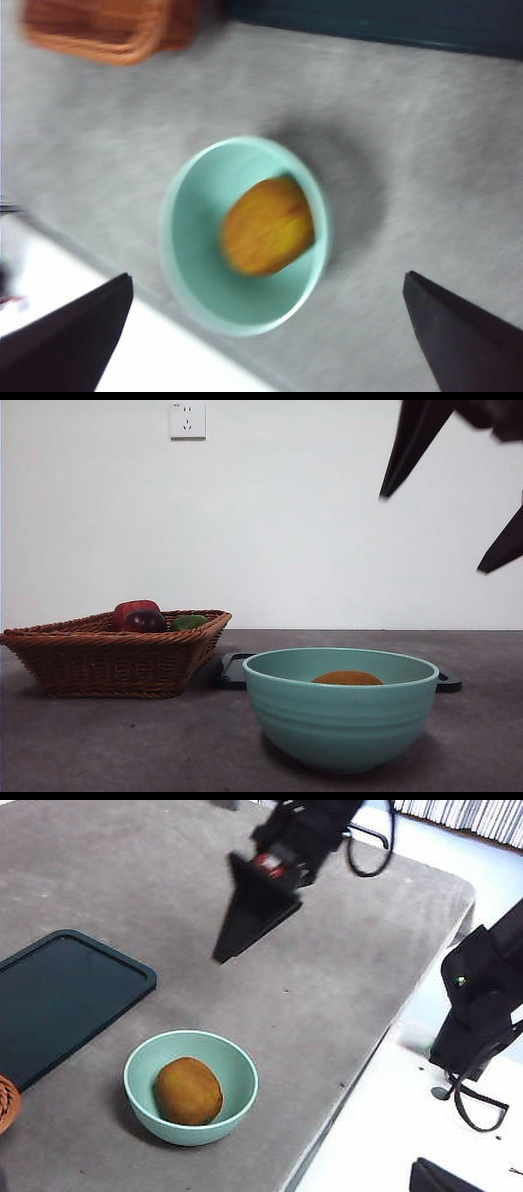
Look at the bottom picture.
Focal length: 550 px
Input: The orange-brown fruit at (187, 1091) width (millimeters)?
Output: roughly 62 mm
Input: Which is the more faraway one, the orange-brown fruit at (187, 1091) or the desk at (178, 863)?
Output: the desk
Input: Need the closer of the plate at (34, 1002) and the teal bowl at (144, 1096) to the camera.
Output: Going with the teal bowl.
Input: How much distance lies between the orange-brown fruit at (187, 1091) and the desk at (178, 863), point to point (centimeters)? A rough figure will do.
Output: They're about 53 cm apart.
